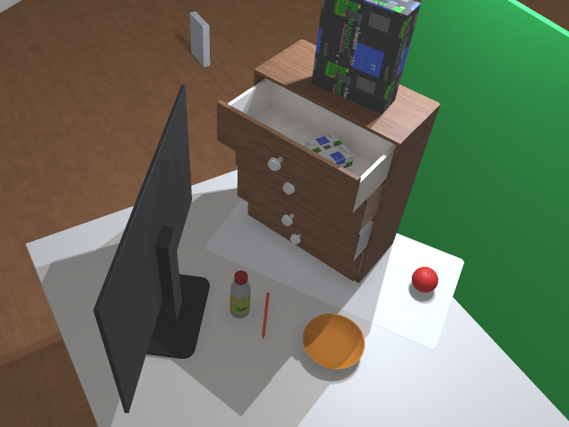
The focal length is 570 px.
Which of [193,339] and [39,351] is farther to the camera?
[39,351]

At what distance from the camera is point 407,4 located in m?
1.020

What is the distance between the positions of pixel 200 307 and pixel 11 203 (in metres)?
1.382

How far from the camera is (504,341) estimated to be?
71.81 inches

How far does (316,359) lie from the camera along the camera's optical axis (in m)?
1.251

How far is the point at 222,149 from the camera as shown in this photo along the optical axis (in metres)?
2.650

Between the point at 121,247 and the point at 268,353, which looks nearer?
the point at 121,247

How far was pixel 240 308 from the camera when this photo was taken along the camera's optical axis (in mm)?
1295

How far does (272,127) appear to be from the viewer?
126.7 centimetres

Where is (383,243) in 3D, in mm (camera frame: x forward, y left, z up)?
(1421, -249, -74)

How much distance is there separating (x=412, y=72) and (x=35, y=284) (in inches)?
59.50

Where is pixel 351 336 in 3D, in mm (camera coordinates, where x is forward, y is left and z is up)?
(1305, -155, -283)

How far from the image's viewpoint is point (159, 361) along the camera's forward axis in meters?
1.237

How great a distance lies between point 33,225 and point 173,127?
138.4 centimetres

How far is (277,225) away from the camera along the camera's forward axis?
148.2 cm

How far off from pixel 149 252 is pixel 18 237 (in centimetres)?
138.9

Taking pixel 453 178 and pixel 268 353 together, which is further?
pixel 453 178
